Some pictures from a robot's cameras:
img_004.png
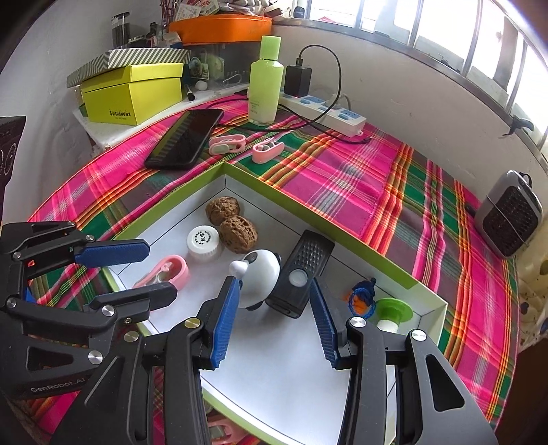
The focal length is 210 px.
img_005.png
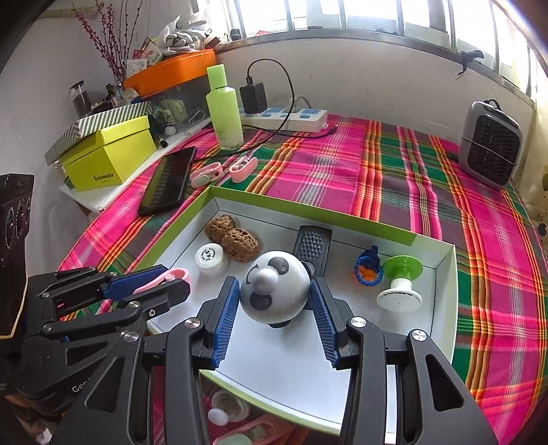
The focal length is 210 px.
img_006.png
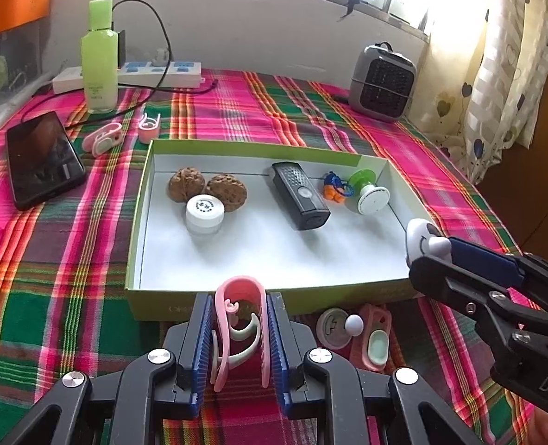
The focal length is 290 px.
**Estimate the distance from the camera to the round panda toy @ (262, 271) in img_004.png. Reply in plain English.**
The depth of the round panda toy @ (262, 271) in img_004.png is 0.135 m.

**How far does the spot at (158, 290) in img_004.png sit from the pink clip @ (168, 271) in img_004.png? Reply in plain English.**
The pink clip @ (168, 271) in img_004.png and the spot at (158, 290) in img_004.png sit about 0.039 m from each other.

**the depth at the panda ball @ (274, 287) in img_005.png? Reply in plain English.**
Relative to the camera, the panda ball @ (274, 287) in img_005.png sits at a depth of 0.111 m.

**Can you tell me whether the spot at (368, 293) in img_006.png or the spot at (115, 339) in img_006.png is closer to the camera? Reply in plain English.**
Looking at the spot at (368, 293) in img_006.png and the spot at (115, 339) in img_006.png, what sits nearer the lens is the spot at (115, 339) in img_006.png.

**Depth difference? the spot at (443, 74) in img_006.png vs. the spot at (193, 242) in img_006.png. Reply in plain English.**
The depth of the spot at (443, 74) in img_006.png exceeds that of the spot at (193, 242) in img_006.png by 0.405 m.

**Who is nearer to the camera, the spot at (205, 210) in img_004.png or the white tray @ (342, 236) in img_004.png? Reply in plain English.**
The nearer to the camera, of the spot at (205, 210) in img_004.png and the white tray @ (342, 236) in img_004.png, is the white tray @ (342, 236) in img_004.png.

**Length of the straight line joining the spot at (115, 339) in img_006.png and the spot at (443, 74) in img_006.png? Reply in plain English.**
The distance separating the spot at (115, 339) in img_006.png and the spot at (443, 74) in img_006.png is roughly 0.867 m.

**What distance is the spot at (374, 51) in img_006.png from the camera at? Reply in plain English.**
Relative to the camera, the spot at (374, 51) in img_006.png sits at a depth of 0.405 m.

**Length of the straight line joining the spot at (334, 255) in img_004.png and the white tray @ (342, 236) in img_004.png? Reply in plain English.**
The vector from the spot at (334, 255) in img_004.png to the white tray @ (342, 236) in img_004.png has a length of 0.024 m.

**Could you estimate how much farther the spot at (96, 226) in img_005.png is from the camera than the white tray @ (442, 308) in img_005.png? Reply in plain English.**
The difference in camera distance, the spot at (96, 226) in img_005.png minus the white tray @ (442, 308) in img_005.png, is 0.160 m.

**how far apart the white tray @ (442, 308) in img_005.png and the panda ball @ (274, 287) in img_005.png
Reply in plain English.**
The white tray @ (442, 308) in img_005.png and the panda ball @ (274, 287) in img_005.png are 0.126 m apart.

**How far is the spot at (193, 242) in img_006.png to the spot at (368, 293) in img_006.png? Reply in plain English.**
Measured in 3D, the distance from the spot at (193, 242) in img_006.png to the spot at (368, 293) in img_006.png is 0.123 m.

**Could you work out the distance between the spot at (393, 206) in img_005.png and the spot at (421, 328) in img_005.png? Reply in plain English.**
Measured in 3D, the distance from the spot at (393, 206) in img_005.png to the spot at (421, 328) in img_005.png is 0.135 m.

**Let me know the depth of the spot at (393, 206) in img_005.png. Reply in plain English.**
From the lens, the spot at (393, 206) in img_005.png is about 0.205 m away.

